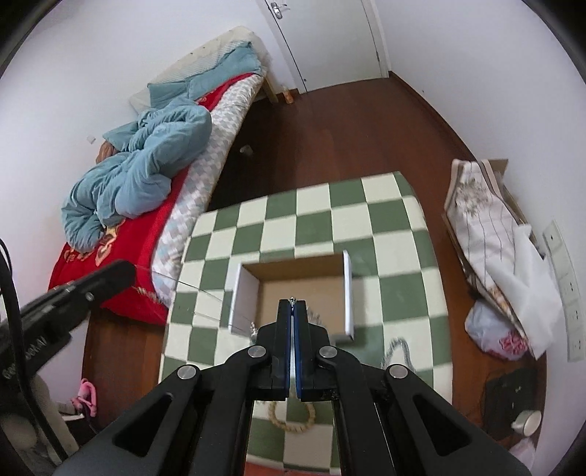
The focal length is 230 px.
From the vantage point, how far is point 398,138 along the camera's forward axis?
45.01 inches

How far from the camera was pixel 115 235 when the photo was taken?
0.75m

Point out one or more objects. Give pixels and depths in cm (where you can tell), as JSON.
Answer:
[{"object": "open box", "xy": [293, 282], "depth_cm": 41.0}, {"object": "thin chain", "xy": [253, 330]}, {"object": "checkered table", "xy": [403, 256], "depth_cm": 35.9}]

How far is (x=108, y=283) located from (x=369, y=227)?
40.8 centimetres

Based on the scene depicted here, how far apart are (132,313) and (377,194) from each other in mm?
963

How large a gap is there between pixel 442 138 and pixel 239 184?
4.373ft

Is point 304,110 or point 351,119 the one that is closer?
point 351,119

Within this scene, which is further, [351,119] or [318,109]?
[318,109]

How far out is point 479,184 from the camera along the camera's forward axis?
525 millimetres

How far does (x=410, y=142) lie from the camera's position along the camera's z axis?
109.7 centimetres

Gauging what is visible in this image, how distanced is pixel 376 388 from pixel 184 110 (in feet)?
3.58

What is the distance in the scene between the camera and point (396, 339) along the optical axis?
0.30 metres

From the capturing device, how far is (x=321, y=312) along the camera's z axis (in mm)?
364

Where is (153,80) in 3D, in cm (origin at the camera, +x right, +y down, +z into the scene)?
(-145.3, -177.6, 153.7)

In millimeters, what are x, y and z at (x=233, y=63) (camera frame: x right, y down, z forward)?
(-492, -1583, 1395)

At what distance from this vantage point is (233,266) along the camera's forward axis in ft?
1.57

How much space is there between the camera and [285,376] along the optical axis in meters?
0.07

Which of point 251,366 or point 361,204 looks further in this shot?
point 361,204
